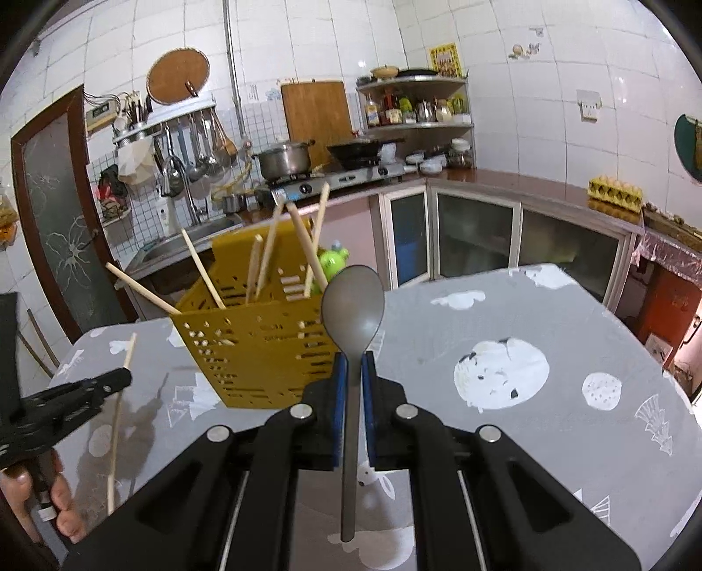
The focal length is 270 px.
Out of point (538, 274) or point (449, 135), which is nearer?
point (538, 274)

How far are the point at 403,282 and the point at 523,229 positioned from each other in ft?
2.43

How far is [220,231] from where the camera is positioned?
38.35 inches

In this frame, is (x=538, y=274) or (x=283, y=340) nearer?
(x=283, y=340)

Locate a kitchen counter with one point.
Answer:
(527, 182)

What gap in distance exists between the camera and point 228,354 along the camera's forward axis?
0.711 ft

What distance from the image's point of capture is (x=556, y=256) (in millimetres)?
907

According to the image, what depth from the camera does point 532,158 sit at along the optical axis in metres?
1.21

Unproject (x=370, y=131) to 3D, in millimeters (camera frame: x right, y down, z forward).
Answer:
(127, -1070, 1631)

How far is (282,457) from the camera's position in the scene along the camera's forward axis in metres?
0.06

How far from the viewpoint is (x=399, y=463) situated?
66mm

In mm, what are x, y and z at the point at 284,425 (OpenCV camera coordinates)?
(-19, 40, 69)

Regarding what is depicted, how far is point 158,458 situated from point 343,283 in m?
0.28

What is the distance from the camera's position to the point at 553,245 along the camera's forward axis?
0.90 m

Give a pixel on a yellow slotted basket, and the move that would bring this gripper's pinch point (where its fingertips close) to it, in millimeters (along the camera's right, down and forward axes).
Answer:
(259,350), offset (-78, 16, 84)

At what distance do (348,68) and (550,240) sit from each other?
1628 mm

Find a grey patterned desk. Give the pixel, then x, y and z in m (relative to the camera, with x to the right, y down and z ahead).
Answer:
(549, 307), at (0.280, 0.027, 0.309)

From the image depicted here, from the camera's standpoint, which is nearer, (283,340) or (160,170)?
(283,340)

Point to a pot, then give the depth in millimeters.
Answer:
(283, 162), 1104 millimeters

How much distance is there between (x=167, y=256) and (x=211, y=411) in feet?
2.69

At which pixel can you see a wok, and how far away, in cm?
(355, 151), 125.8 cm

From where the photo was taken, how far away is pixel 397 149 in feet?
5.75

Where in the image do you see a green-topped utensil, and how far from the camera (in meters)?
[331, 258], 0.176 meters
